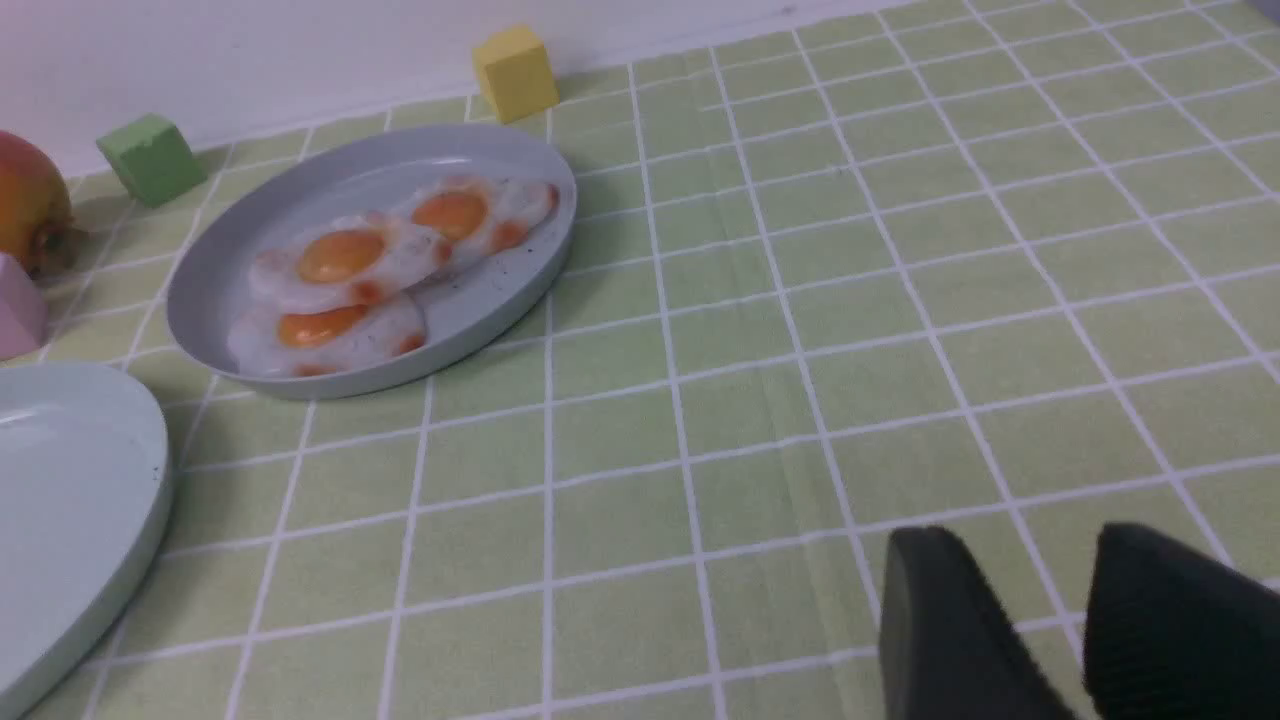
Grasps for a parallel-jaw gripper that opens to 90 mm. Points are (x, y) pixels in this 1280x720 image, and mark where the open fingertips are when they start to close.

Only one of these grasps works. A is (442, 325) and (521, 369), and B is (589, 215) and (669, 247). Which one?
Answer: A

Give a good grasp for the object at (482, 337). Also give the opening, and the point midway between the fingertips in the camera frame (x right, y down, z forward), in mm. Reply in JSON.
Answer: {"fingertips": [[417, 335], [475, 404]], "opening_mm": 55, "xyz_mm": [-84, -3, 357]}

